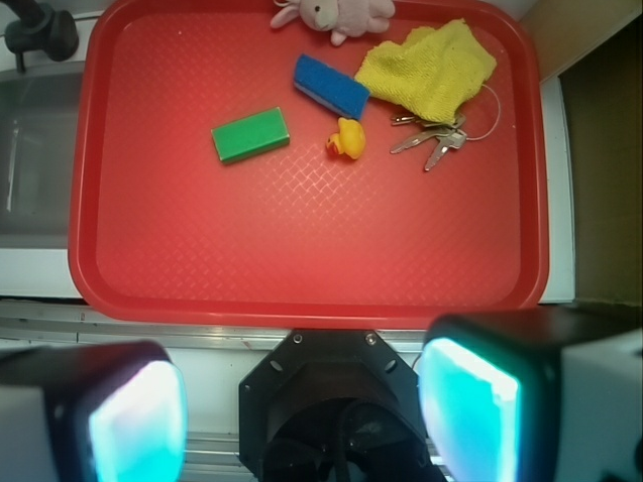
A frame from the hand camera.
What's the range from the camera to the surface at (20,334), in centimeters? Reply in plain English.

The surface at (20,334) lies at roughly 26.6 cm from the camera.

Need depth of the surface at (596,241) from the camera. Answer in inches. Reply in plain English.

From the lens, the surface at (596,241) is about 11.1 in away.

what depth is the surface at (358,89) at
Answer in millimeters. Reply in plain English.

The surface at (358,89) has a depth from the camera of 279 mm.

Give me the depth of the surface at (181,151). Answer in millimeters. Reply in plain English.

Measured from the camera, the surface at (181,151) is 285 mm away.

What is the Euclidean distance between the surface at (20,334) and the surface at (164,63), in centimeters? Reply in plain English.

The Euclidean distance from the surface at (20,334) to the surface at (164,63) measures 28.0 cm.

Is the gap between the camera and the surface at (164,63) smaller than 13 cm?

No.

